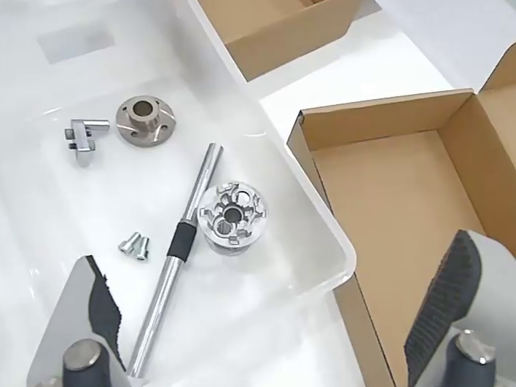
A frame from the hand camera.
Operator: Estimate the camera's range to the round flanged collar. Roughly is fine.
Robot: approx. 0.33 m
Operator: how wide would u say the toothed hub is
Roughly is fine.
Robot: approx. 0.06 m
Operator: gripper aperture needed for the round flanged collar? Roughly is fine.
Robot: approx. 0.06 m
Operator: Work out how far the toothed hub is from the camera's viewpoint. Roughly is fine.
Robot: approx. 0.29 m
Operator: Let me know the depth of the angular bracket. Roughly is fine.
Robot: approx. 0.32 m
